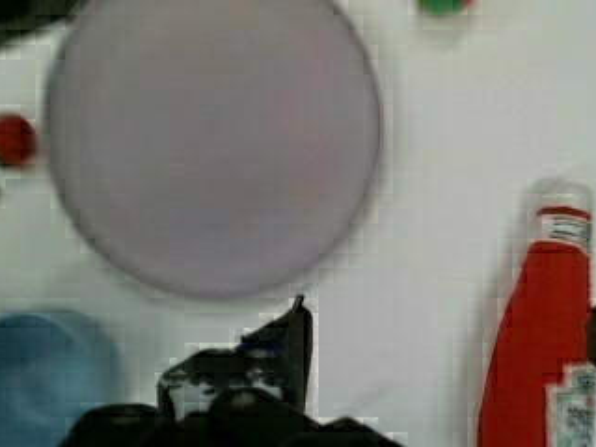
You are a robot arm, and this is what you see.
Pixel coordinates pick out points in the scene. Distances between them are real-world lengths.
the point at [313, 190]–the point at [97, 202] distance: 0.14 meters
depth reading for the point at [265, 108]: 0.39 meters
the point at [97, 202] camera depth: 0.39 meters
